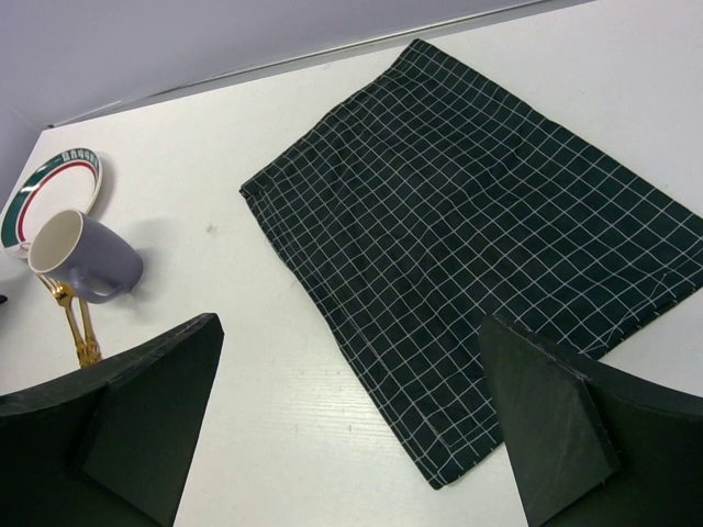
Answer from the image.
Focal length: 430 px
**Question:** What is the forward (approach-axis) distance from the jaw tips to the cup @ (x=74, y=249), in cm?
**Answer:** 22.8 cm from the fingertips.

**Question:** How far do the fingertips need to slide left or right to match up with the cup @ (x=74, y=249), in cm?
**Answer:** Around 29.6 cm left.

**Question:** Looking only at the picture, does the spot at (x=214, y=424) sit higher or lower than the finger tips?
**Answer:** The spot at (x=214, y=424) is lower in the picture.

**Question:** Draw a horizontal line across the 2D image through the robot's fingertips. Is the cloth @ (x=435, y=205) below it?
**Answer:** No.

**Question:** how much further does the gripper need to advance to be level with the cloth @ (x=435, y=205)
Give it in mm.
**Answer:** Approximately 244 mm.

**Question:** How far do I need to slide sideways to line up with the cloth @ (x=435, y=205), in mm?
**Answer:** My estimate is 86 mm right.

